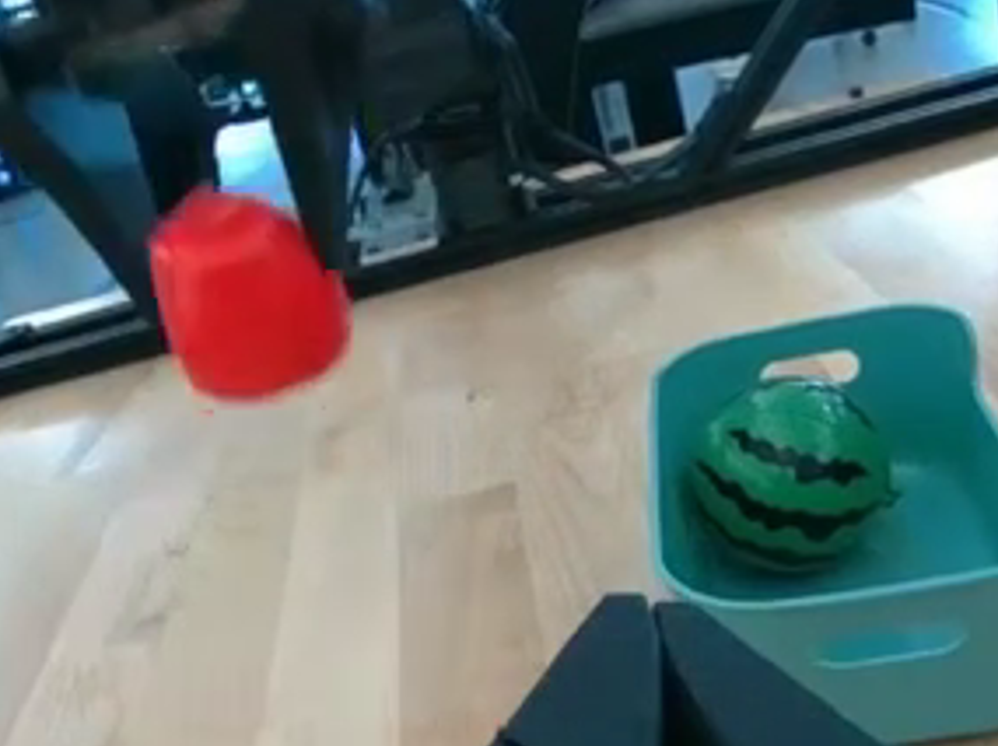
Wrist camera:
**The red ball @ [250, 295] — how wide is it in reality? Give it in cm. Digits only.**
4.8

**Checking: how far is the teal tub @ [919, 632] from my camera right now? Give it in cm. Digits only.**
26.5

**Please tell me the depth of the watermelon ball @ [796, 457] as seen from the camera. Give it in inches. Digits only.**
13.4

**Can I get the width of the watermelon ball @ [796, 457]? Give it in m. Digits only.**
0.059

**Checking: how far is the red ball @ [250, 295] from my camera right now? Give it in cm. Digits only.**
31.4

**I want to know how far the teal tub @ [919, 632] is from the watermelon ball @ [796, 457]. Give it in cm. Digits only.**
8.6

